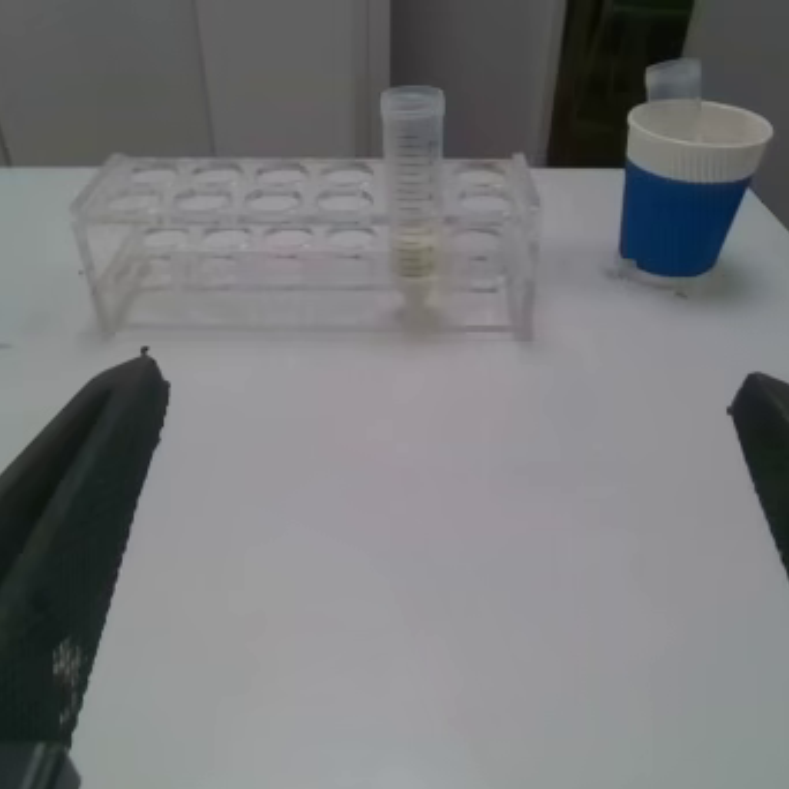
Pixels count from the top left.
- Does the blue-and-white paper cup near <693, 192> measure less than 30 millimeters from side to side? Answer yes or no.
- no
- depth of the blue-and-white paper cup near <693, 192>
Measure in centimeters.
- around 41.2 centimeters
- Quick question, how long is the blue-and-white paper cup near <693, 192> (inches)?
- around 4.0 inches
